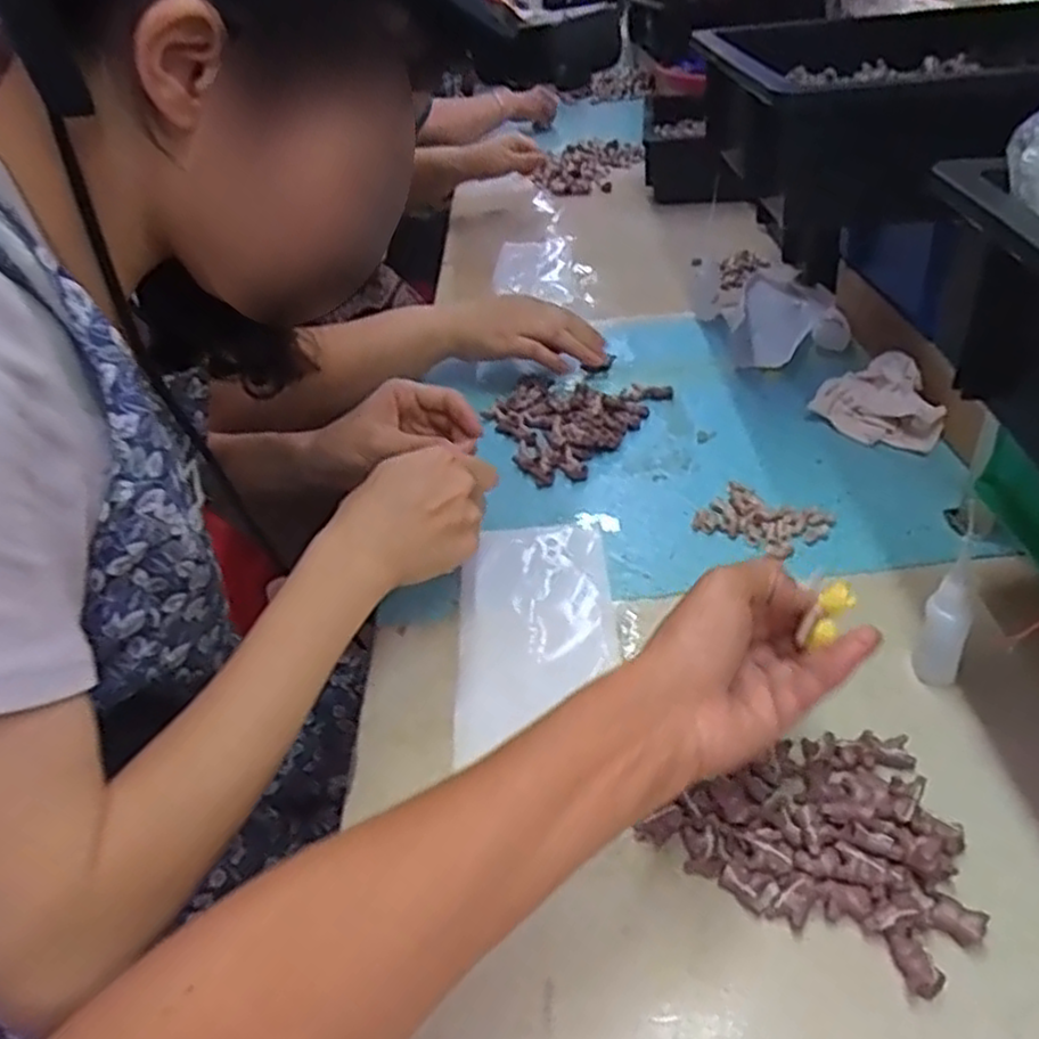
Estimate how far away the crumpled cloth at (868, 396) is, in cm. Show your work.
Edge pixels: (807, 408), (945, 408)
Actual span ≈ 11.2 cm
Span in the image = 945 - 807 = 138 px
Focal length ≈ 830 px
Distance = focal length × actual span / span in the image = 830 × 11.2 / 138 = 67.4 cm
